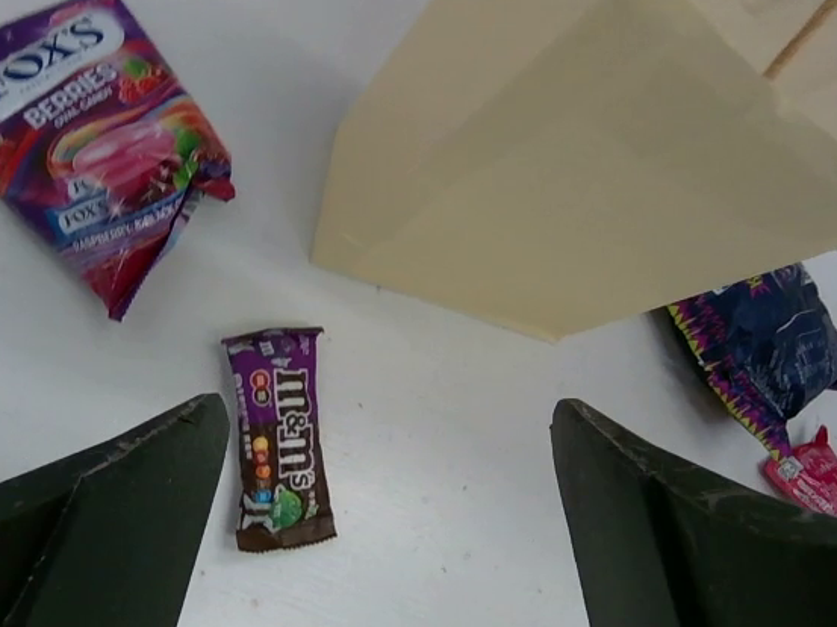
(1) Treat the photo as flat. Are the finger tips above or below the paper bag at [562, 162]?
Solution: Below.
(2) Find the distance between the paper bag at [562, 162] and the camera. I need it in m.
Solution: About 0.236 m.
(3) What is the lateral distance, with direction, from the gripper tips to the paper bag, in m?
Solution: Right: 0.066 m.
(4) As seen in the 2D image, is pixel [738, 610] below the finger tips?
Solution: Yes.
